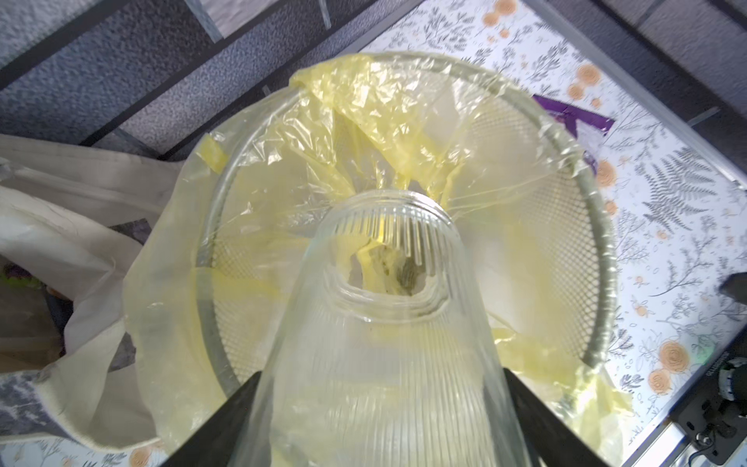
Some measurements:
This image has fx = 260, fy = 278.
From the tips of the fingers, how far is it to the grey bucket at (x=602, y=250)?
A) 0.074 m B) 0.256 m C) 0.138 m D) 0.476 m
C)

